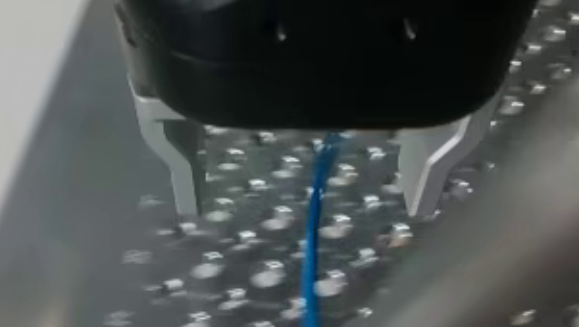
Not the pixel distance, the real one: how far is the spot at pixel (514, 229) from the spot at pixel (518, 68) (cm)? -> About 7.2 centimeters.
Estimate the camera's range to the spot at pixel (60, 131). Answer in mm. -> It's roughly 208 millimeters from the lens.
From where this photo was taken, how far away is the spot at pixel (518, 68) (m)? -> The camera is 0.239 meters from the spot at pixel (518, 68).
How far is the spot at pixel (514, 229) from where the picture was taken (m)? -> I'd estimate 0.203 meters.
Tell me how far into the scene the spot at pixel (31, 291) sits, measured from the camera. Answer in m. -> 0.179 meters or so.
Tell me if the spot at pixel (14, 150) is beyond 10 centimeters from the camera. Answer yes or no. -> yes
